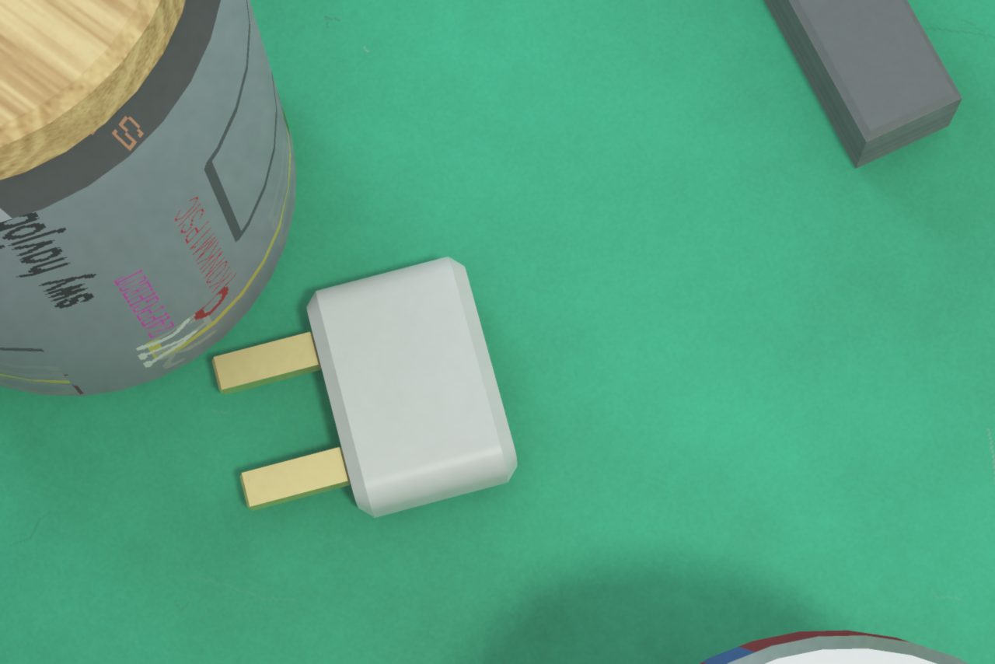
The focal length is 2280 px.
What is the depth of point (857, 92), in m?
0.414
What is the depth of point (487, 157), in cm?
43.0
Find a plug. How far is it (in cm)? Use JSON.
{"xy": [388, 393], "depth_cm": 40.2}
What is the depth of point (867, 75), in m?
0.414
